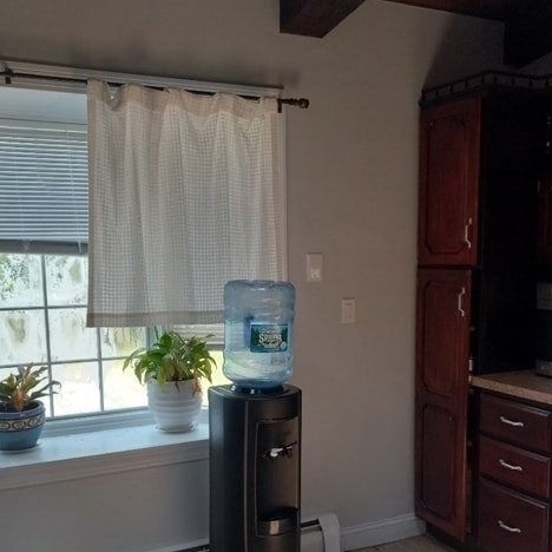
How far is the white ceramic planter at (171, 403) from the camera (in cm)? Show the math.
Opposite edges: (147, 403), (202, 403)
Real size ~ 22.7 cm
Apparent size = 202 - 147 = 55 px
Focal length ~ 700 px
Depth = focal length * real size / apparent size = 700 * 22.7 / 55 = 288.9 cm
